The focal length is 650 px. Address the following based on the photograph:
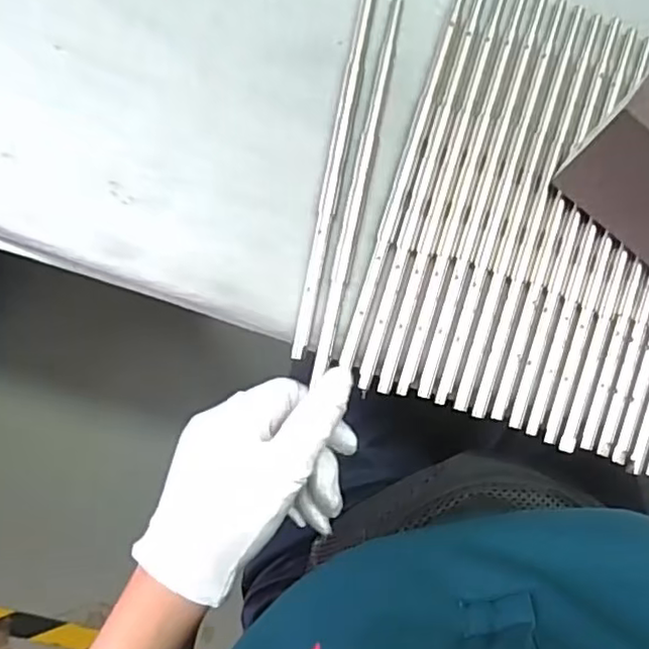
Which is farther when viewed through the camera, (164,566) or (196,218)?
(196,218)

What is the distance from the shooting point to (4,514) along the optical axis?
140.5 centimetres

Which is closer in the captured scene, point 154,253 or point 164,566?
point 164,566

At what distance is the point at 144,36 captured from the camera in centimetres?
34.8

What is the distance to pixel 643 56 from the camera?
13.24 inches

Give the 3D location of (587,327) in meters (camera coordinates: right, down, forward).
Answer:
(0.137, 0.002, 0.319)

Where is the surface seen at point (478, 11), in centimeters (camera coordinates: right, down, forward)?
(8.1, -15.3, 34.2)

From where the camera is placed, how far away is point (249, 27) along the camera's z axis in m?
0.348

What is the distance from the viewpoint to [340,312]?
0.329m

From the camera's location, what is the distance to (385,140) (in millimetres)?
337

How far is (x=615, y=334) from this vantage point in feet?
1.047

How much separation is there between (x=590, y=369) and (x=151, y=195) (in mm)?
233

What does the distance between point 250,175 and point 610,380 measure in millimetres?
207

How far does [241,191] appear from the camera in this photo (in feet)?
1.113

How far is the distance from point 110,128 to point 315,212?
0.331ft

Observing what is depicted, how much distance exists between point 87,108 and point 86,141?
0.015m

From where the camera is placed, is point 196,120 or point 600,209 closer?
point 600,209

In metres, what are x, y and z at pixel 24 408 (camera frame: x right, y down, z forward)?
(-0.580, 0.182, 1.402)

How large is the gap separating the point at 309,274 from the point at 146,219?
8.0 centimetres

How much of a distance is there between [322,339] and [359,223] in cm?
6.1

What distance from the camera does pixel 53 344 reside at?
140.6cm
